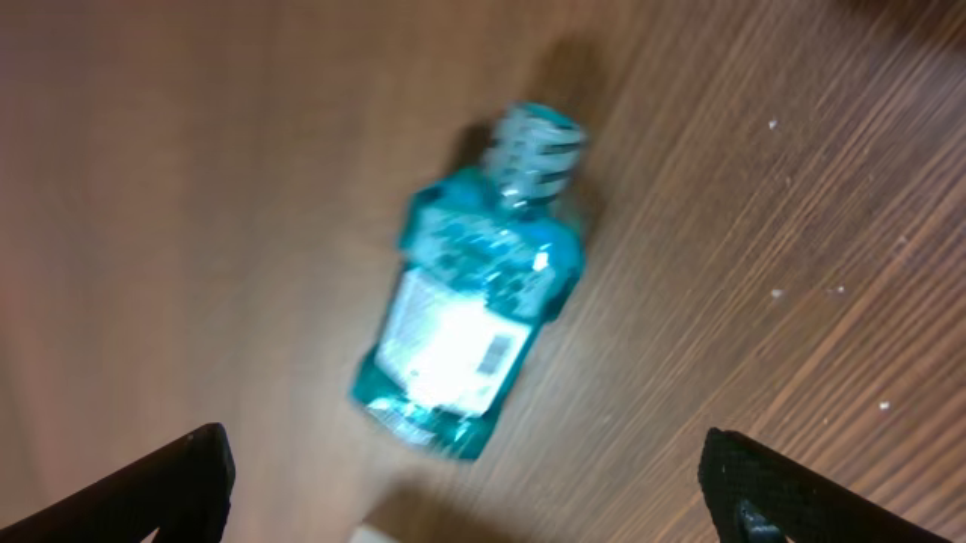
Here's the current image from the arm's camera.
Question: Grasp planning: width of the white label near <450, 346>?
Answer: roughly 5.8 cm

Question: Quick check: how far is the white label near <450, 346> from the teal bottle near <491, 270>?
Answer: roughly 4.2 cm

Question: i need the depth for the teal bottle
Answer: roughly 18.8 cm

